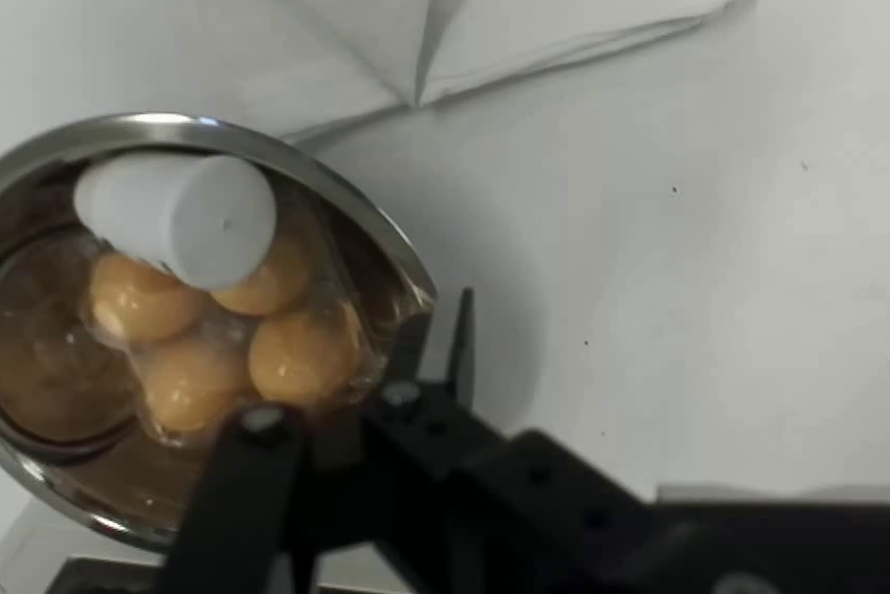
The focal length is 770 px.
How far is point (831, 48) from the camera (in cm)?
32.4
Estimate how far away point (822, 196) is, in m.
0.352
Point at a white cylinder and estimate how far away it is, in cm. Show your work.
Location: (219, 217)
Edge pixels: (96, 164), (269, 248)
Size in the image = sqrt((269 - 96)^2 + (248 - 164)^2) = 192 px
Physical size ≈ 6.4 cm
Depth = focal length * physical size / size in the image = 770 * 6.4 / 192 = 25.7 cm
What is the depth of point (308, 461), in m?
0.102
